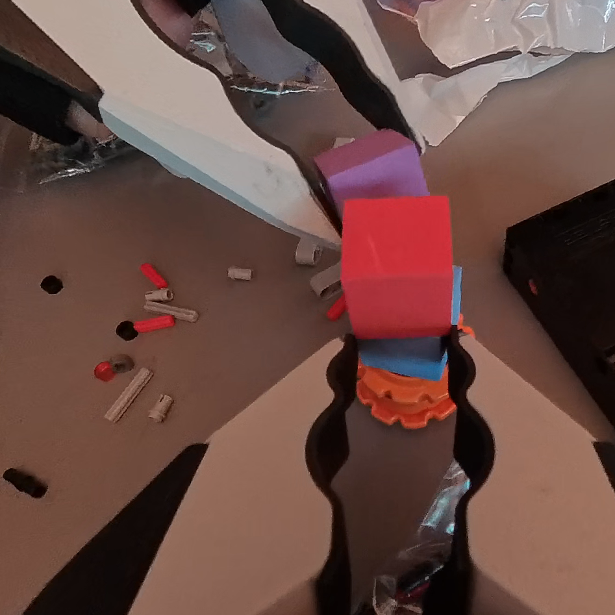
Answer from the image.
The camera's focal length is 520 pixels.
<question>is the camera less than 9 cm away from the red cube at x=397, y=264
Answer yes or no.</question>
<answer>No.</answer>
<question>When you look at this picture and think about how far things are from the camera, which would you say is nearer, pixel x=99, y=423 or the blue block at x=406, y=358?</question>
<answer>blue block at x=406, y=358</answer>
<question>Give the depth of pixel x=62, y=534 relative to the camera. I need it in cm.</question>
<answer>19.1</answer>
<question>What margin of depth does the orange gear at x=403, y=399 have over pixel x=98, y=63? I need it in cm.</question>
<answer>2.4</answer>
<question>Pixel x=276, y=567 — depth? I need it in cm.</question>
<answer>6.8</answer>
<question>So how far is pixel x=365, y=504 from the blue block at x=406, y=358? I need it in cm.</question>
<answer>5.7</answer>
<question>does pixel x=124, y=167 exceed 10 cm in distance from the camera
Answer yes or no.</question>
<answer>Yes.</answer>
